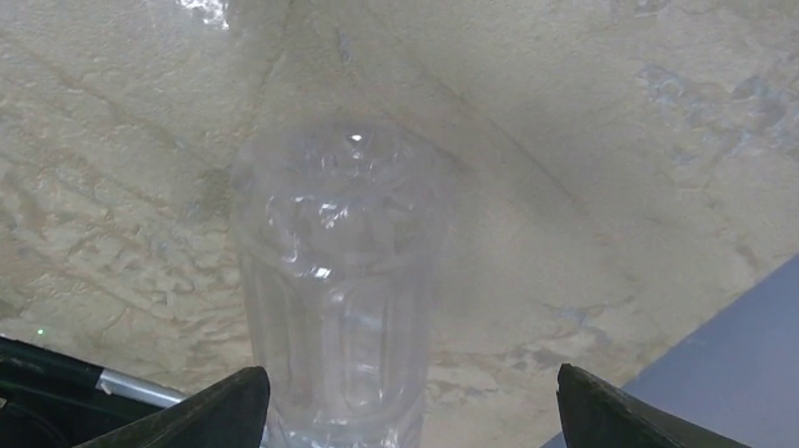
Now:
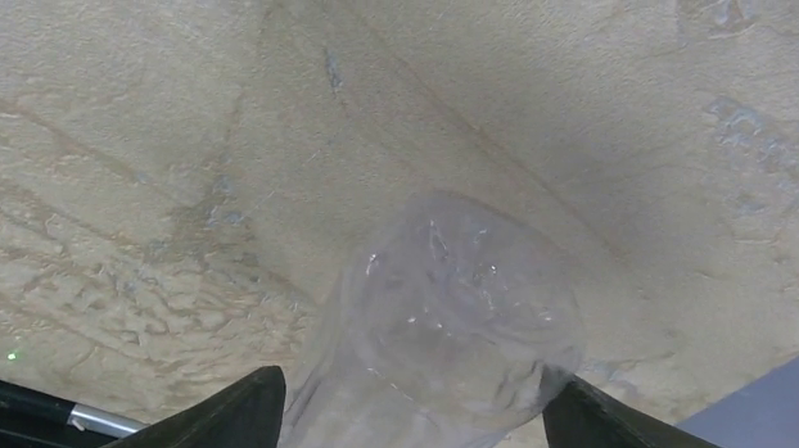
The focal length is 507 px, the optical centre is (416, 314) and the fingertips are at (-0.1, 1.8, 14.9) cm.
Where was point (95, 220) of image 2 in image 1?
[138, 183]
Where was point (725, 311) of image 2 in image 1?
[673, 255]
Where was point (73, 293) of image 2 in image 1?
[113, 255]
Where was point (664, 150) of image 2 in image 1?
[609, 110]
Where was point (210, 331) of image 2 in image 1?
[231, 289]
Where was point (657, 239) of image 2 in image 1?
[610, 189]
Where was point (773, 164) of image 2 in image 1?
[697, 120]
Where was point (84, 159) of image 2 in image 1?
[133, 128]
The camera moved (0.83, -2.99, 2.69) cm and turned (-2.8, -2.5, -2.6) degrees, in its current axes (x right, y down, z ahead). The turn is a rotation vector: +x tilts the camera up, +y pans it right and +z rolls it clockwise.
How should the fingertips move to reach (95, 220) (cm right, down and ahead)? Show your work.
In image 1: (138, 183)
Lens distortion: small
Corrected for the turn = (138, 183) rotated by (2.8, 2.5, 2.6) degrees = (169, 148)
Disparity in x = 169 - 95 = 74 px
Pixels from centre = 169 - 416 = -247 px
Depth = (focal length * move right - pixels from centre * move ahead) / disparity = (507 * 0.83 - (-247) * 2.69) / 74 = (420.81 - (-664.43)) / 74 = 1085.24 / 74 = 14.7 cm
Right of the camera ~ -9.5 cm
Down from the camera ~ -2.8 cm
From the fingertips = (right, down, depth) - fingertips = (-9.5, -2.8, 14.7) - (-0.1, 1.8, 14.9) = (-9.4, -4.6, -0.2) cm
Is that point where the fingertips would close? no
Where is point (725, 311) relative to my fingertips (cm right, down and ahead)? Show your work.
In image 1: (673, 255)
Lens distortion: small
Corrected for the turn = (673, 255) rotated by (2.8, 2.5, 2.6) degrees = (706, 241)
Disparity in y = 241 - 311 = -70 px
Pixels from centre = 241 - 314 = -73 px
Depth = (focal length * move down - pixels from centre * move ahead) / disparity = (507 * (-2.99) - (-73) * 2.69) / (-70) = (-1515.93 - (-196.37)) / (-70) = -1319.56 / (-70) = 18.9 cm
Right of the camera ~ 11.7 cm
Down from the camera ~ -0.1 cm
From the fingertips = (right, down, depth) - fingertips = (11.7, -0.1, 18.9) - (-0.1, 1.8, 14.9) = (11.8, -1.9, 4.0) cm
Is that point where the fingertips would close? no
